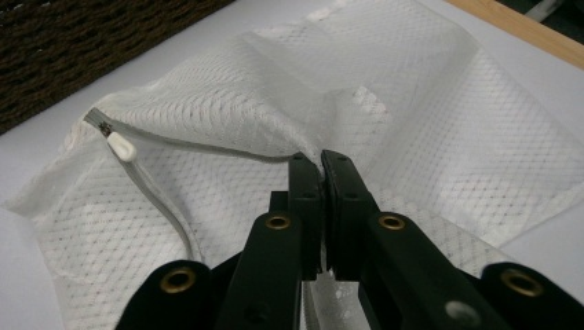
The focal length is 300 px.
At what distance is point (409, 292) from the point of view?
0.173 feet

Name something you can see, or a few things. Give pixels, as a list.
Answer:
- mesh laundry bag [426, 117]

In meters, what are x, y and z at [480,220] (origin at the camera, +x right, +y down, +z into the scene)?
(0.128, 0.037, 0.201)

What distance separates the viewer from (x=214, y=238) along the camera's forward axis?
0.189 m

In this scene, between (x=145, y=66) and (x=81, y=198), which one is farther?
(x=145, y=66)

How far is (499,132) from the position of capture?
0.231 meters

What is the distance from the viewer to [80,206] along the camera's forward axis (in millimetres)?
188

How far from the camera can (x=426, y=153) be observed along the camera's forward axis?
0.220 meters

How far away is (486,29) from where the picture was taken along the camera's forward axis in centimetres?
28.3

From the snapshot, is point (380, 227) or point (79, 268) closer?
point (380, 227)

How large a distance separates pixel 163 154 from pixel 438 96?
8.51 inches

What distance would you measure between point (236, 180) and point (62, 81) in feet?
0.554

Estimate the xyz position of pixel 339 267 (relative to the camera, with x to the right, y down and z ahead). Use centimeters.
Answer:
(1.3, 2.8, 8.1)

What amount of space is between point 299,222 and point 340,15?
0.878 feet

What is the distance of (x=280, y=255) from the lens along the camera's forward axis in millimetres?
62

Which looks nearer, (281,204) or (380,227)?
(380,227)

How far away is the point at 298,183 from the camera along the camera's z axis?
0.091m

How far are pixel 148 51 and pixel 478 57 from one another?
0.297m
